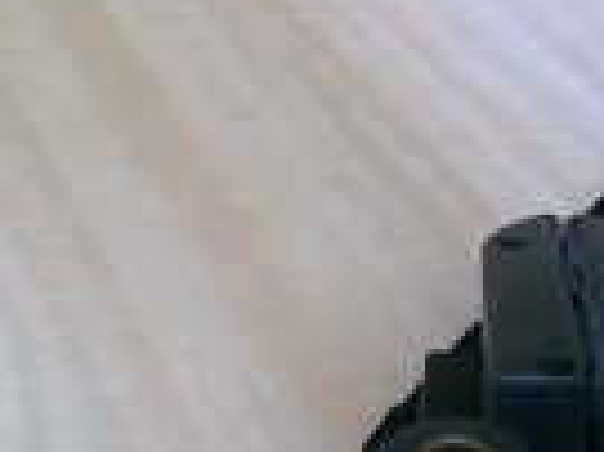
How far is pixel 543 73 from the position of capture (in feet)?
0.414

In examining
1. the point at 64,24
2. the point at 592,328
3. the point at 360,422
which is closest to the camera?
the point at 592,328

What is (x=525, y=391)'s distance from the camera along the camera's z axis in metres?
0.072

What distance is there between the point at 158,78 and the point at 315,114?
2.2 cm

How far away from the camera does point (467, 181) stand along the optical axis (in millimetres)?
123

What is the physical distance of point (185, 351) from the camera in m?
0.121

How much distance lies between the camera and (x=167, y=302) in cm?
12.4

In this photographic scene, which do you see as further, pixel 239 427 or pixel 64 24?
pixel 64 24

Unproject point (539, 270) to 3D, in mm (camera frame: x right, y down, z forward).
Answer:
(22, 4, 87)

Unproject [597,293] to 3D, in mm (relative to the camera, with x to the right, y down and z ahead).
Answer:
(26, 6, 83)

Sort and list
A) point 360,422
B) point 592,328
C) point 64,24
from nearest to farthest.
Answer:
point 592,328, point 360,422, point 64,24

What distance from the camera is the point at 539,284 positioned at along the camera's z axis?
0.085 m

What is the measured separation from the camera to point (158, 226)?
12.8 cm

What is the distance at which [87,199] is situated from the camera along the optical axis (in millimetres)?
131

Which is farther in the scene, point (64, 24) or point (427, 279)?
point (64, 24)

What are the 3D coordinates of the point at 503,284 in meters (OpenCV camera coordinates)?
(0.018, 0.005, 0.086)

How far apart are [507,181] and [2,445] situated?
6.8 centimetres

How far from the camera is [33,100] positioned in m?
0.138

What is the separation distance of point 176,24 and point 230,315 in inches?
1.69

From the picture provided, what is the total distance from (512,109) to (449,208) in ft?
0.053

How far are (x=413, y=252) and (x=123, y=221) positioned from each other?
3.7 centimetres
